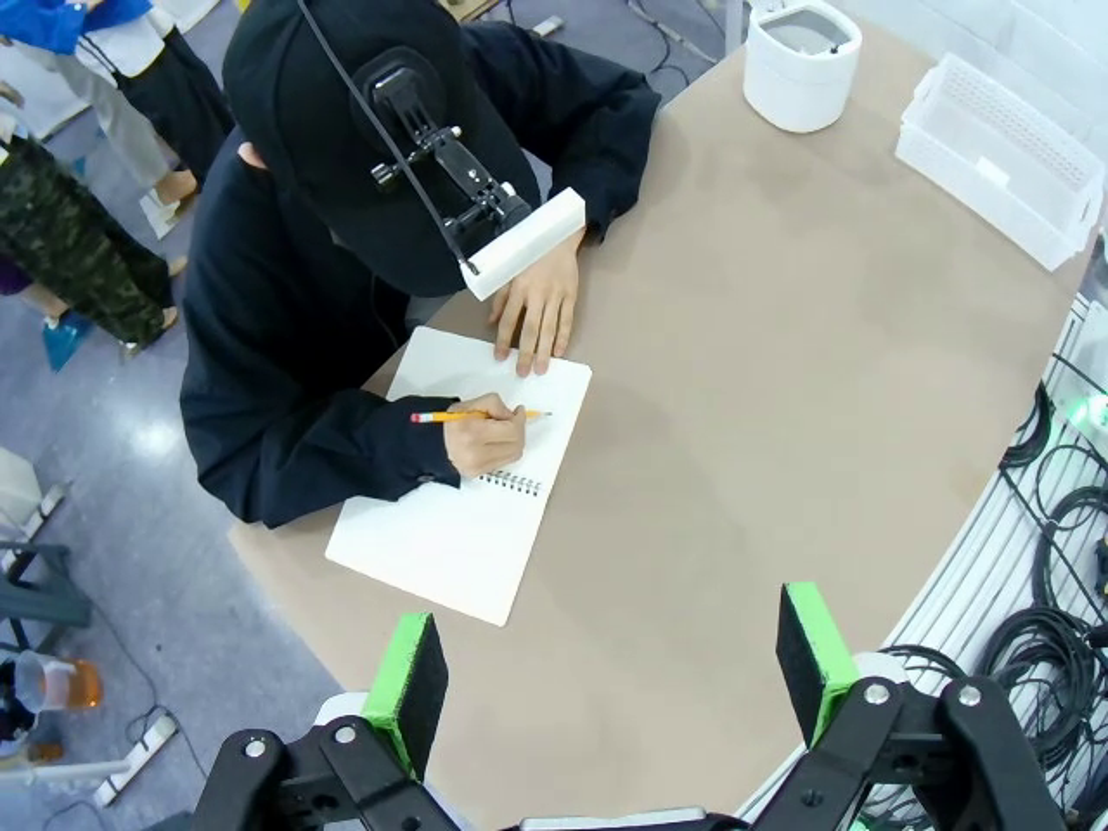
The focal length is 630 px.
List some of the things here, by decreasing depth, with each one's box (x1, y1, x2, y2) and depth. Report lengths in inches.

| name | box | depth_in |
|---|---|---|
| white plastic container | [0, 447, 43, 530] | 63.2 |
| white power strip | [93, 715, 178, 807] | 55.3 |
| clear plastic cup | [14, 651, 102, 713] | 48.8 |
| white plastic basket | [897, 54, 1105, 270] | 27.3 |
| white spiral notebook | [325, 327, 592, 627] | 24.1 |
| white plastic container | [743, 0, 862, 133] | 23.3 |

